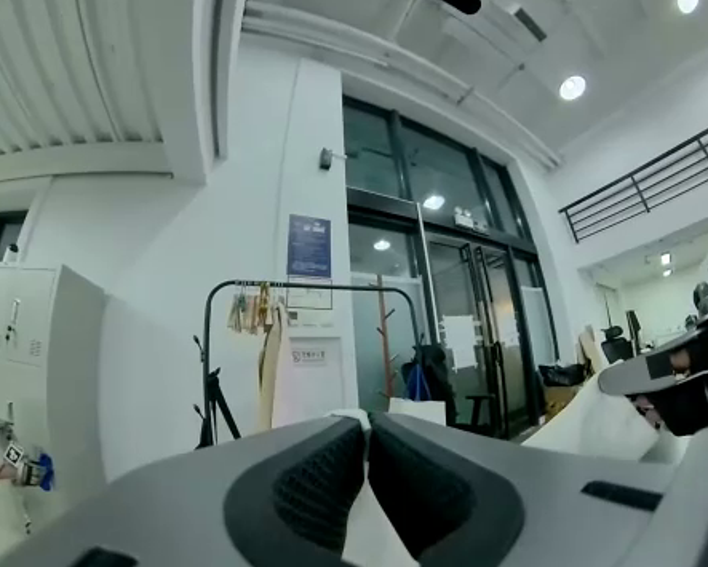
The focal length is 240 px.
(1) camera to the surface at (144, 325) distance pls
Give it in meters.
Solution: Maybe 1.14 meters.
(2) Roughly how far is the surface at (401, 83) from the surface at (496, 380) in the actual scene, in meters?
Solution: roughly 4.24 meters
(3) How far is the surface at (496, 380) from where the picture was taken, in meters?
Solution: Approximately 2.43 meters.
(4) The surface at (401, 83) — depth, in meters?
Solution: Close to 2.97 meters.
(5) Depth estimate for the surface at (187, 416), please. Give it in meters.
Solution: The camera is 1.09 meters from the surface at (187, 416).
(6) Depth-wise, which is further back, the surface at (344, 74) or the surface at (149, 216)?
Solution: The farther one is the surface at (344, 74).
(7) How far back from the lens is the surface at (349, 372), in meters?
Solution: That's 1.52 meters.
